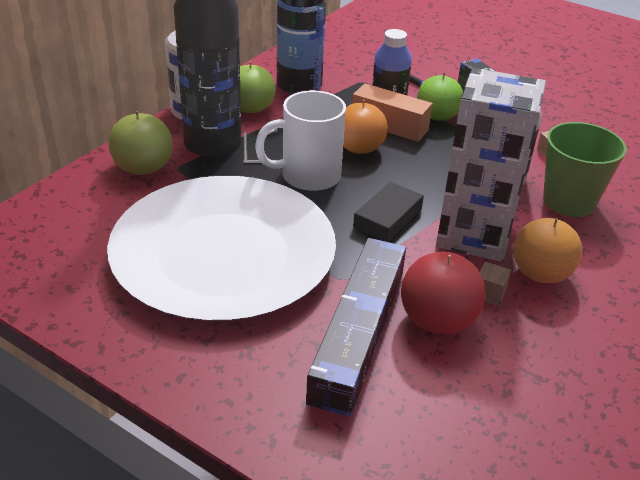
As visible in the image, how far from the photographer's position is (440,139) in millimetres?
1089

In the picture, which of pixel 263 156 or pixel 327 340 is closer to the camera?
pixel 327 340

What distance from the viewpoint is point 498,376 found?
30.01 inches

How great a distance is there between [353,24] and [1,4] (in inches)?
22.47

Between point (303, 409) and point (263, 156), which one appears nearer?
point (303, 409)

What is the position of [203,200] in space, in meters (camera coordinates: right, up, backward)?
(-0.137, 0.046, -0.941)

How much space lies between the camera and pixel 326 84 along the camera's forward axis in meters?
1.197

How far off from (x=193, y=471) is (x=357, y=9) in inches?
36.67

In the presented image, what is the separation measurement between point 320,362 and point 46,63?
70.4 centimetres

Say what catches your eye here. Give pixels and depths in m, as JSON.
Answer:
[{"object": "cup", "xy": [578, 177], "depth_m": 0.919}, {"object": "mug", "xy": [309, 140], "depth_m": 0.939}]

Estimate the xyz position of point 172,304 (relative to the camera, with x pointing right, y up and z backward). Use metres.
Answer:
(-0.147, -0.064, -0.796)

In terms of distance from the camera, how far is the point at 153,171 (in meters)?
0.979

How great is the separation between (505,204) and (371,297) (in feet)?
0.609

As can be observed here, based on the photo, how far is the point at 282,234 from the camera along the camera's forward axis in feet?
2.979

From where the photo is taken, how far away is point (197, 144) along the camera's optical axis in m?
1.026

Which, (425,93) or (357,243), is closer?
(357,243)

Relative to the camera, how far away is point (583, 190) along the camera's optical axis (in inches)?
36.69

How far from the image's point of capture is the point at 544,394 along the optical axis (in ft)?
2.452
